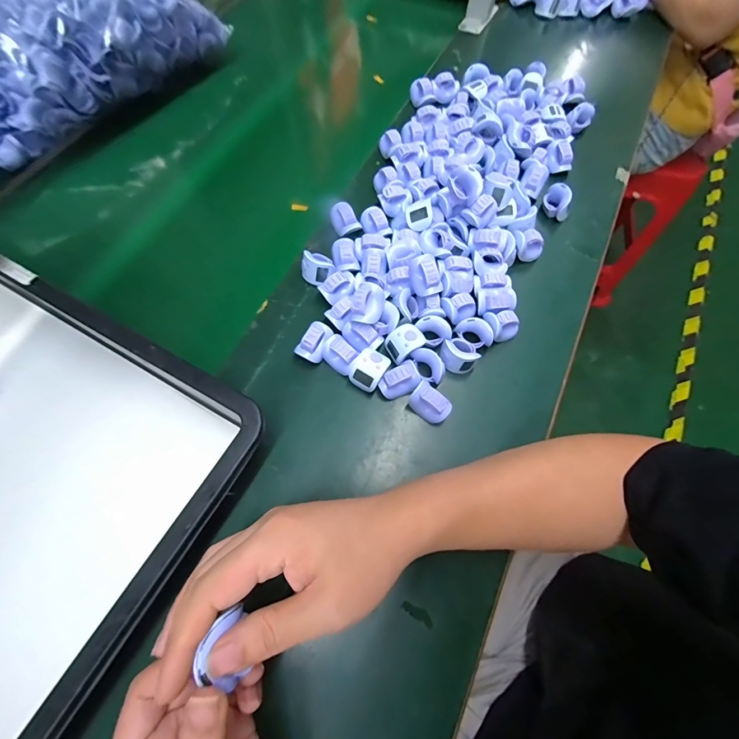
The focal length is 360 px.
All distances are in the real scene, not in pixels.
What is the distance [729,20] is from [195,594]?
1020 millimetres

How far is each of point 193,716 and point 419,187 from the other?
50.0 cm

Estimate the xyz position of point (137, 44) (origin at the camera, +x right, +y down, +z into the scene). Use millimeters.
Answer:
(-326, -457, 499)

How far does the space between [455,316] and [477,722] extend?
0.404m

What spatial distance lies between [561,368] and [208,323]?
0.648m

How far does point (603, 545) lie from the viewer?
277 mm

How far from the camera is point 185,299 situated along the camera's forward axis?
0.699 meters

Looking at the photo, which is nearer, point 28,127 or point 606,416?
point 28,127

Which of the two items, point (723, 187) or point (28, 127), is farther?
point (723, 187)

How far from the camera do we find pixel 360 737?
274 mm

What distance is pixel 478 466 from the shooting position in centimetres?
27.8

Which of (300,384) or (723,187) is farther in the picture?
(723,187)

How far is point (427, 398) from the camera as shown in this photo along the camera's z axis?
34.1 centimetres

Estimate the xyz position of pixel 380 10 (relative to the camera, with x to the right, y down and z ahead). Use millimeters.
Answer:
(24, -758, 749)

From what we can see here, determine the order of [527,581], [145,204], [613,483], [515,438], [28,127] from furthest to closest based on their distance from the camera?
[145,204], [28,127], [527,581], [515,438], [613,483]

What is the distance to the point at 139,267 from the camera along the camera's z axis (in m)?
0.633

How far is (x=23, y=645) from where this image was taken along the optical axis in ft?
1.236

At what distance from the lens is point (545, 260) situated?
1.423 feet

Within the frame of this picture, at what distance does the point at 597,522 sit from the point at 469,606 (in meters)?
0.129

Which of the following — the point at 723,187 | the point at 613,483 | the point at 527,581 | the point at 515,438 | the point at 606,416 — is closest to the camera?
the point at 613,483

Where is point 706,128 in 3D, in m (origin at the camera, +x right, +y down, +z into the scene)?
(0.719, -0.514, 0.757)

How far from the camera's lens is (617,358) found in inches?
47.71

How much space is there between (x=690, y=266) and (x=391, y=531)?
5.779 feet
